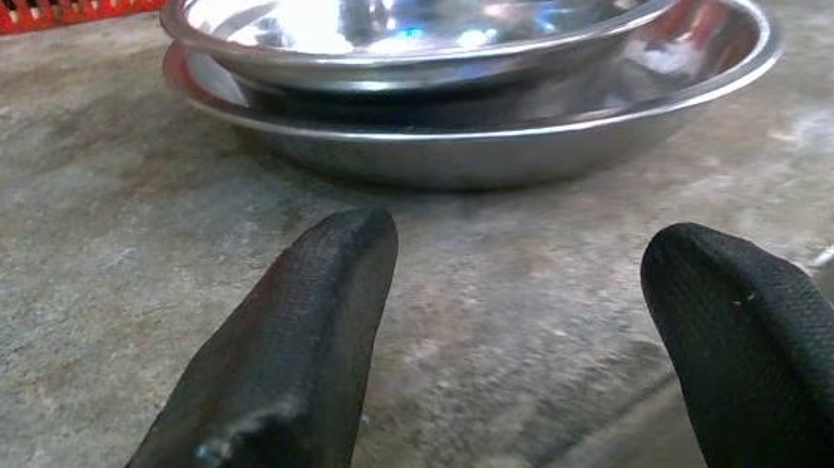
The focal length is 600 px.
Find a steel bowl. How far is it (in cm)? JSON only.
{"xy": [418, 15], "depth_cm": 22.8}
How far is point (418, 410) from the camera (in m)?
0.10
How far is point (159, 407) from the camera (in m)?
0.10
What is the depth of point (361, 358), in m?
0.09
